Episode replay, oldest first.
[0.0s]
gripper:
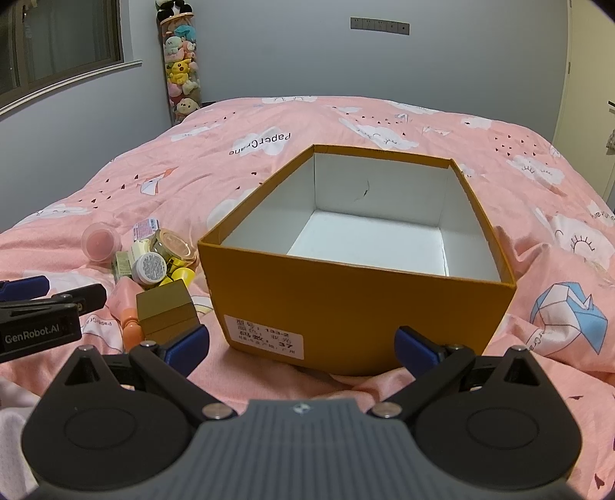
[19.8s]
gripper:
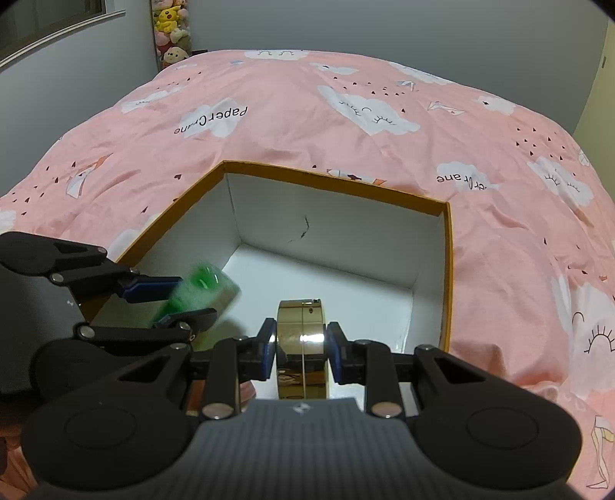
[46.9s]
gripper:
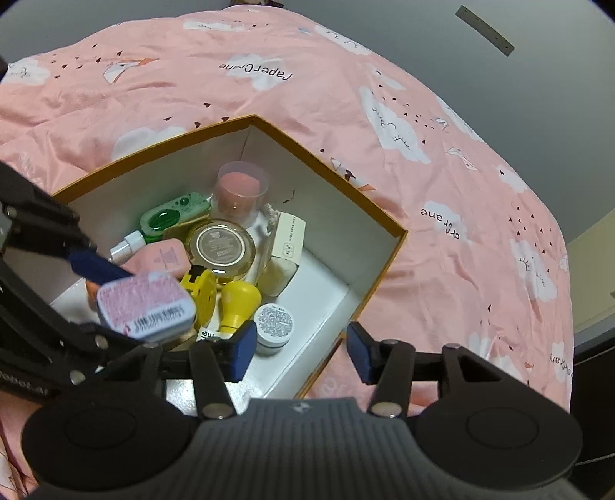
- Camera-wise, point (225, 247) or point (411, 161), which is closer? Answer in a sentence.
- The closer one is point (225, 247).
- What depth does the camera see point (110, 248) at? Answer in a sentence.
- It's 23.8 centimetres away.
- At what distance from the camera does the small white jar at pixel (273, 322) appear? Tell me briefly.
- Looks like 25.3 centimetres.
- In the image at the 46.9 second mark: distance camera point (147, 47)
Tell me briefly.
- Roughly 46.6 centimetres.
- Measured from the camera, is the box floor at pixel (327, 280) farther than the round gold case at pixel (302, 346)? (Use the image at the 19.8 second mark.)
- yep
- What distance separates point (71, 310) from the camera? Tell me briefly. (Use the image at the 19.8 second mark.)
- Close to 10.1 centimetres.
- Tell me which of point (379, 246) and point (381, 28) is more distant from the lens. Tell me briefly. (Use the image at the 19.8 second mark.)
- Farther: point (381, 28)
